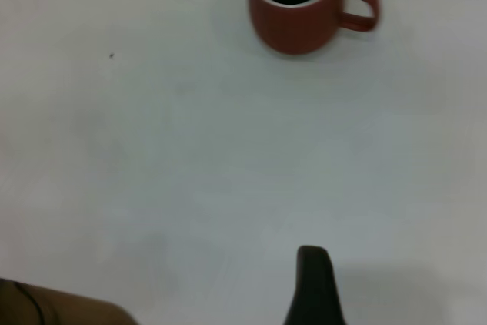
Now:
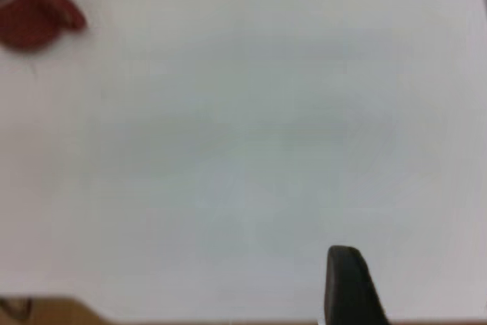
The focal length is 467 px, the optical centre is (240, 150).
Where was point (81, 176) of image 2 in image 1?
[140, 179]
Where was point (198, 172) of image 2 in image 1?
[266, 198]
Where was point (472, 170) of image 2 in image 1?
out of view
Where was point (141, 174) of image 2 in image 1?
[203, 189]
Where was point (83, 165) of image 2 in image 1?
[143, 167]
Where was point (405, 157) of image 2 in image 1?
out of view
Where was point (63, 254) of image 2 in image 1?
[112, 262]
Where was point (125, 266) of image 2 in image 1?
[172, 289]
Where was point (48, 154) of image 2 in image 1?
[108, 147]
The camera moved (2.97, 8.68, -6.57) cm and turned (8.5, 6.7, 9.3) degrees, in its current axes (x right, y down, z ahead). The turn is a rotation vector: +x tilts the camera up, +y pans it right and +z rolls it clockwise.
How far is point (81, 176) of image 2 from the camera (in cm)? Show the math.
Match in image 1: (140, 179)
Lens distortion: small
Corrected for the turn = (140, 179) rotated by (-8.5, -6.7, -9.3) degrees = (90, 273)
Disparity in y = 273 − 176 = 97 px
Pixels from centre = 273 − 150 = 123 px
Depth = (focal length × move down − pixels from centre × move ahead) ÷ disparity = (467 × 8.68 − 123 × (-6.57)) ÷ 97 = (4053.56 − (-808.11)) ÷ 97 = 4861.67 ÷ 97 = 50.1 cm
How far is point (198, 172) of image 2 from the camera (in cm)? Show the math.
Match in image 1: (266, 198)
Lens distortion: small
Corrected for the turn = (266, 198) rotated by (-8.5, -6.7, -9.3) degrees = (225, 269)
Disparity in y = 269 − 172 = 97 px
Pixels from centre = 269 − 150 = 119 px
Depth = (focal length × move down − pixels from centre × move ahead) ÷ disparity = (467 × 8.68 − 119 × (-6.57)) ÷ 97 = (4053.56 − (-781.83)) ÷ 97 = 4835.39 ÷ 97 = 49.8 cm
